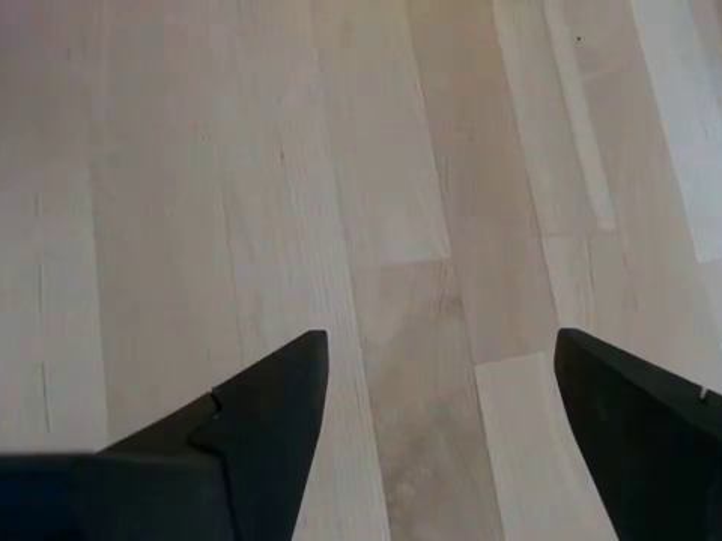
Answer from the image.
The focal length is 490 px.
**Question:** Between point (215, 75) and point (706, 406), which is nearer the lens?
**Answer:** Point (706, 406).

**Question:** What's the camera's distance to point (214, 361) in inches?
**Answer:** 7.4 in.

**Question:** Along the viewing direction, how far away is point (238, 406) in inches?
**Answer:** 2.8 in.

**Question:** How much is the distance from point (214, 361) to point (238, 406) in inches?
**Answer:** 4.9 in.

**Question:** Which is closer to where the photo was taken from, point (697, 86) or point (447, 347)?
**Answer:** Point (447, 347).

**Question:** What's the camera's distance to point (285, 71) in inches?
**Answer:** 8.5 in.

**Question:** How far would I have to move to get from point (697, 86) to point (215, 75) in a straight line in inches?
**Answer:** 10.5 in.

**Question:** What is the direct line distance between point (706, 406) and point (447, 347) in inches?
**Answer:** 5.7 in.

